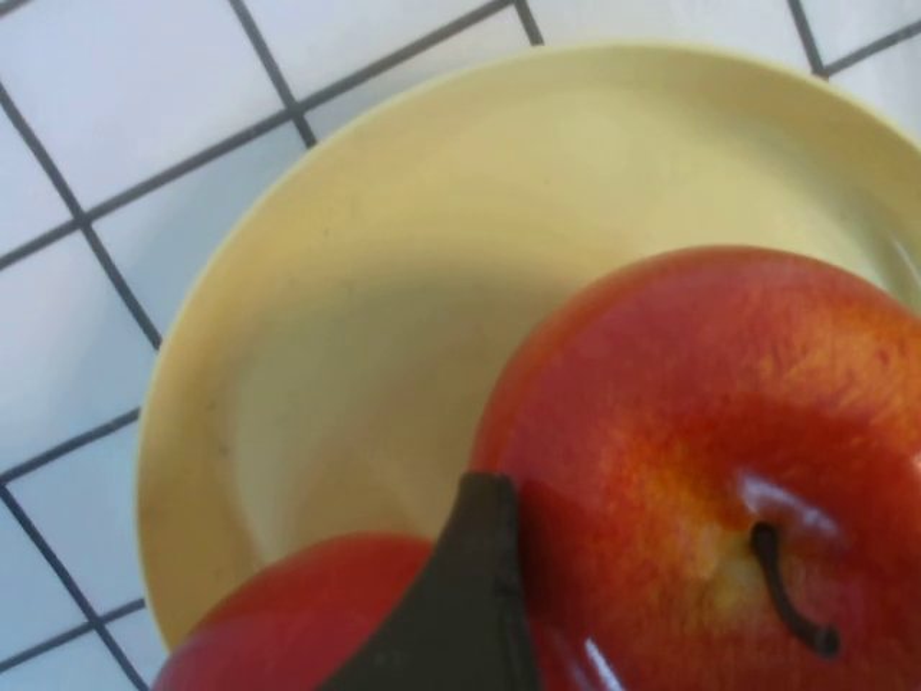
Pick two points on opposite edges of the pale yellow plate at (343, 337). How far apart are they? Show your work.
Real span ~ 16.4 cm
Opposite edges: (141, 446), (859, 107)
Apparent span = sqrt((859 - 141)**2 + (446 - 107)**2) = 794 px
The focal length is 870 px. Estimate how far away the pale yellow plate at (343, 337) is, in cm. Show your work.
Distance from the camera = focal length * real span / apparent span = 870 * 16.4 / 794 = 18.0 cm
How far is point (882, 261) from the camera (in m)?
0.19
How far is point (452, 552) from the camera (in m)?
0.09
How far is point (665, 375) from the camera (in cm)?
10.2
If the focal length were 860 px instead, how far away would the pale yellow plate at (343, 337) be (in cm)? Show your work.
Distance from the camera = focal length * real span / apparent span = 860 * 16.4 / 794 = 17.8 cm
